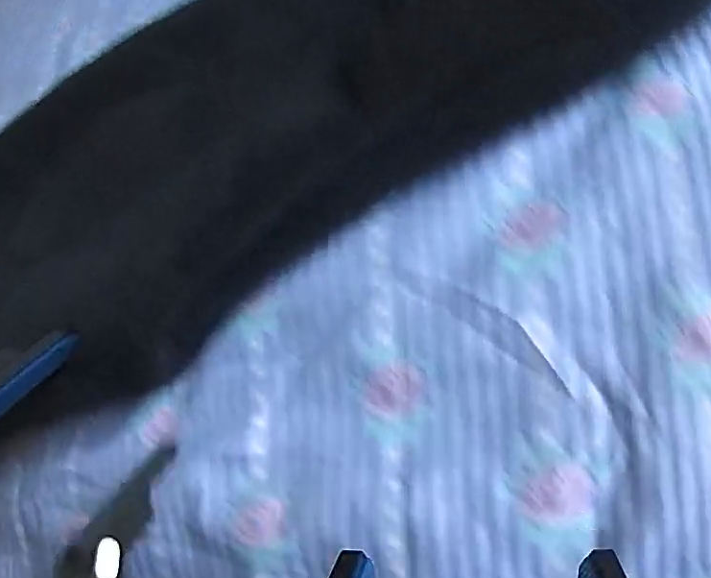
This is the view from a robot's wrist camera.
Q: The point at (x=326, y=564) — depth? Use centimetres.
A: 19.2 centimetres
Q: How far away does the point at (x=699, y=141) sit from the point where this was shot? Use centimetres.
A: 18.3 centimetres
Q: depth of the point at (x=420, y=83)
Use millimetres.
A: 213 millimetres
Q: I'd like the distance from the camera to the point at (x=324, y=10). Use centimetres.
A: 23.6 centimetres
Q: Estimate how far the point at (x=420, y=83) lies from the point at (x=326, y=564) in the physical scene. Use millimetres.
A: 176 millimetres
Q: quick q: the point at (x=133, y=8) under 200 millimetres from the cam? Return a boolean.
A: False
